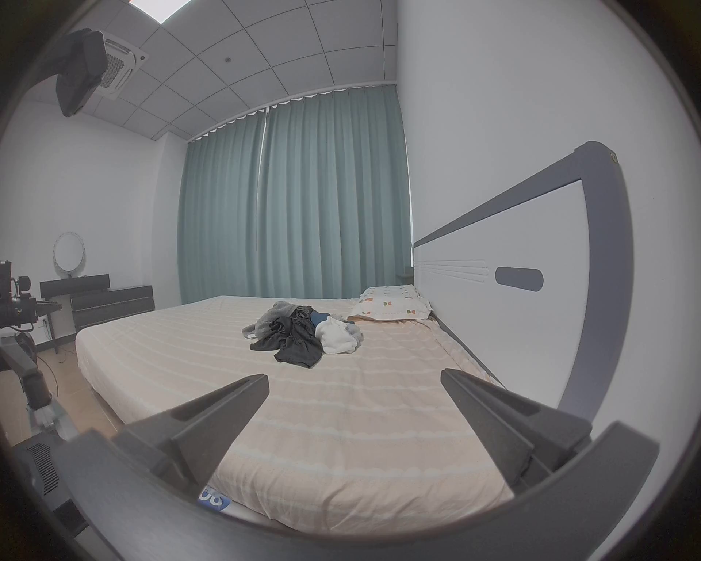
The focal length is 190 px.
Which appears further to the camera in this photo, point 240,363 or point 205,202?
point 205,202

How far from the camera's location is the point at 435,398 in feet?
1.169

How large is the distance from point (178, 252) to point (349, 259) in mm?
2696

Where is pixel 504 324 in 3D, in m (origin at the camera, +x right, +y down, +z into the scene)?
(0.343, 0.097, 0.342)

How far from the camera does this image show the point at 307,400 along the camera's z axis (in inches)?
14.83

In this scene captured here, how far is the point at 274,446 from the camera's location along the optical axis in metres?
0.244

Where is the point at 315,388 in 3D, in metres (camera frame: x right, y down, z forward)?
(-0.085, 0.264, 0.421)

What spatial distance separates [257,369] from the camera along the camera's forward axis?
0.497 meters

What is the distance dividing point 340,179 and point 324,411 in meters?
1.991

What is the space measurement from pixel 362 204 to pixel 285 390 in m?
1.789

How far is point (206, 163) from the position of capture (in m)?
2.069

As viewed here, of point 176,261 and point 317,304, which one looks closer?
point 317,304

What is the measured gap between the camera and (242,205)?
79.36 inches

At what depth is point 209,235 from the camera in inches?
84.21

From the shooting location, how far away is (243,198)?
200.6 cm

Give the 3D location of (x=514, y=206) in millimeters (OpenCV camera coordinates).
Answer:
(334, -151, 291)

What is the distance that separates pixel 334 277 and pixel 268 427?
5.509ft

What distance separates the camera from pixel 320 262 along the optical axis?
76.49 inches

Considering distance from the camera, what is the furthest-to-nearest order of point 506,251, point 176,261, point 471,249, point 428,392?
point 176,261 > point 471,249 > point 428,392 > point 506,251

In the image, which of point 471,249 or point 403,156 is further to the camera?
point 403,156

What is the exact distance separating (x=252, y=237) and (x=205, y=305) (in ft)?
3.324

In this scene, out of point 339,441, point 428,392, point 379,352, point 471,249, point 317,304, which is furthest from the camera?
point 317,304

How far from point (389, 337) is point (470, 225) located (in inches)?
19.88
